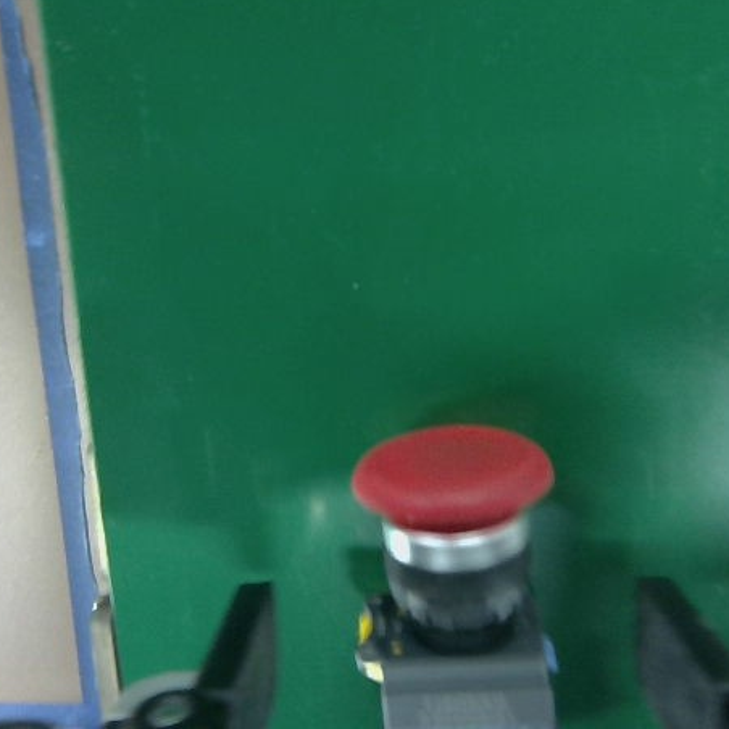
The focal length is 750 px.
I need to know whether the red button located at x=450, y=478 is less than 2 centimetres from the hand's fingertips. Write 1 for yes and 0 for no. 0
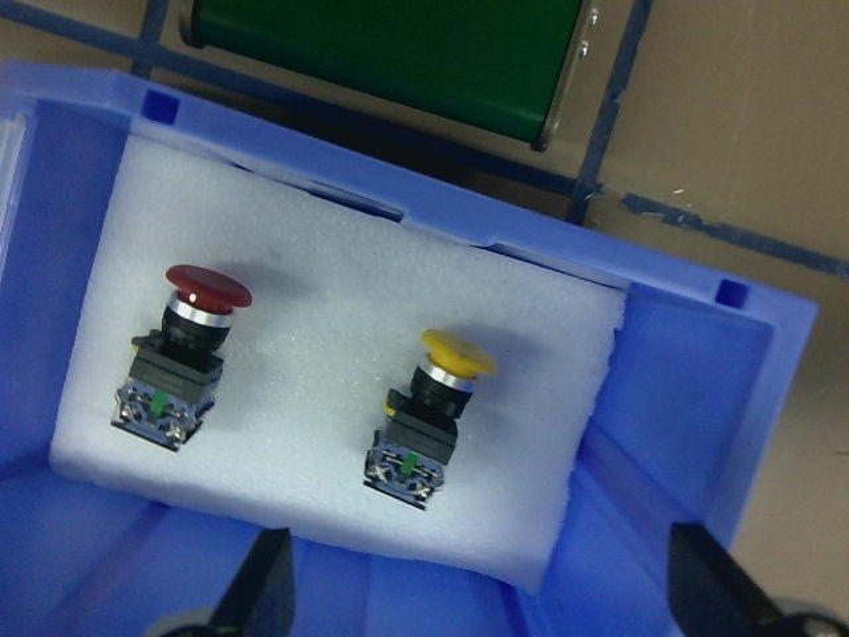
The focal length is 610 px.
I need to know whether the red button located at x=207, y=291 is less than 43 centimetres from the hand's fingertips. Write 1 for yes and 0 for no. 1
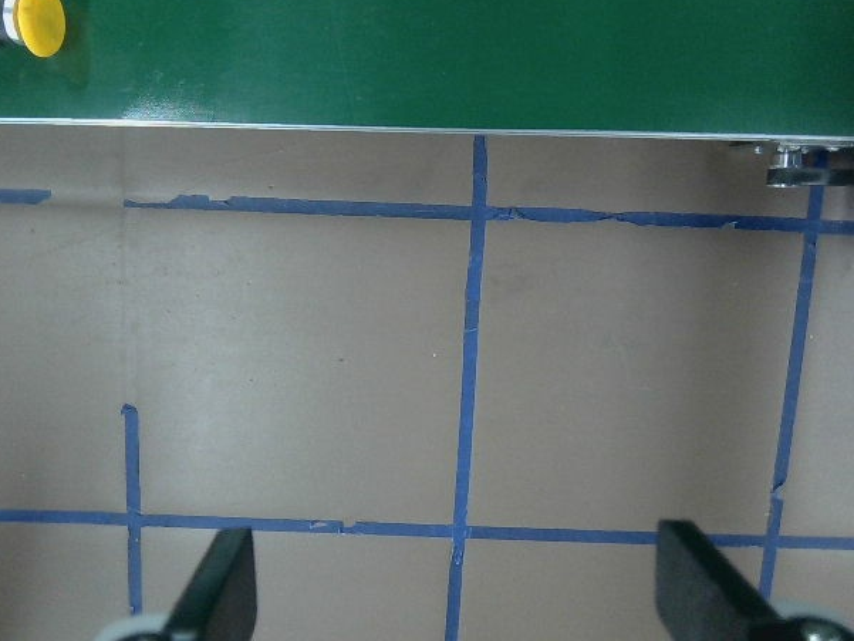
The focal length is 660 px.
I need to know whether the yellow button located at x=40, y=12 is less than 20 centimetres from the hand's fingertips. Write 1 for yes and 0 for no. 0
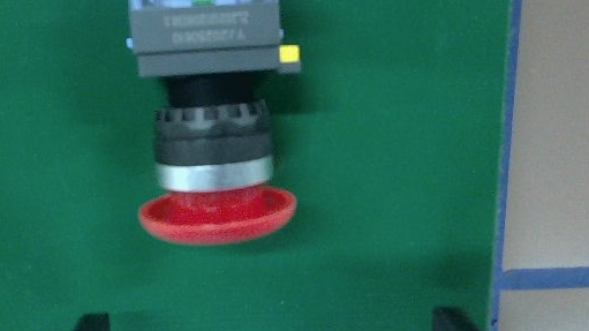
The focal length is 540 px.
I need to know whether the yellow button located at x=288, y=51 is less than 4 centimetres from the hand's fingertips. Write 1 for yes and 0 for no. 0
